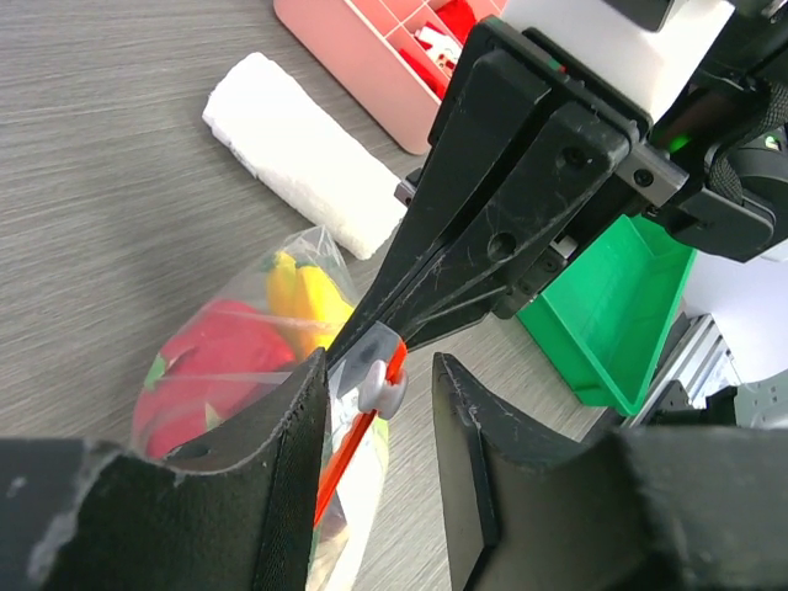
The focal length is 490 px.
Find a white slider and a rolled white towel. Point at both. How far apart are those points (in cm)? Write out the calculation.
White slider: pixel (384, 383), depth ≈ 15.5 cm
Rolled white towel: pixel (302, 153), depth ≈ 39.4 cm
Difference in the image plane ≈ 16.3 cm
Depth difference = 39.4 − 15.5 = 23.9 cm
Distance = √(difference in the image plane² + depth difference²) = √(16.3² + 23.9²) = 28.9 cm
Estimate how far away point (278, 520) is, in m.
0.077
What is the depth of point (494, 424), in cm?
8.7
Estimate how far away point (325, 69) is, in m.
0.504
